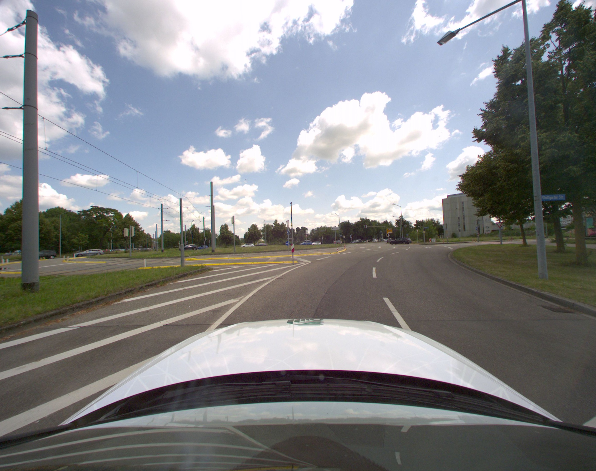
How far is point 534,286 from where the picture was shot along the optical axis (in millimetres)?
6248

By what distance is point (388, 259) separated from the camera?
15.4 metres

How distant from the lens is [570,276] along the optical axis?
307 inches

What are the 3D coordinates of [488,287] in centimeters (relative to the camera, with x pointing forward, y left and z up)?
(679, -569, -160)

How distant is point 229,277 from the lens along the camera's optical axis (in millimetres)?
9181

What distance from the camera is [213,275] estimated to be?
978 cm

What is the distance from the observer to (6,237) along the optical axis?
4232cm

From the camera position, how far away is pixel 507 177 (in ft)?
36.8

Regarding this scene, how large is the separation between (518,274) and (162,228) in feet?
151

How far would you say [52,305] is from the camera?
464 cm

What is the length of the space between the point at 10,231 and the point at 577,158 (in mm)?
74417

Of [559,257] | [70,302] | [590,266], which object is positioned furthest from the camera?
[559,257]

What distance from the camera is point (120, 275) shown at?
9.41 metres

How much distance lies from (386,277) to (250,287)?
5119 mm

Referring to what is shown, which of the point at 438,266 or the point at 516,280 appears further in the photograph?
the point at 438,266

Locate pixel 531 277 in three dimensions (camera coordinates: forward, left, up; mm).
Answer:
(7537, -7750, -1436)

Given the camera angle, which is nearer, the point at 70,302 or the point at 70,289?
the point at 70,302

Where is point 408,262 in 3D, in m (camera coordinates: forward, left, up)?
(13.76, -6.59, -1.69)

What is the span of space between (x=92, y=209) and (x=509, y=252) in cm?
8908

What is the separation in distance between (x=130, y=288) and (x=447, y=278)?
1068 centimetres

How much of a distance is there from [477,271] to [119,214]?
283 ft

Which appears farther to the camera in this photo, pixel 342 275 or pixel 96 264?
pixel 96 264

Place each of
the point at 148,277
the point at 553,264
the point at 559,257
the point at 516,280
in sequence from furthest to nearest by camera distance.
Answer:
1. the point at 559,257
2. the point at 553,264
3. the point at 148,277
4. the point at 516,280
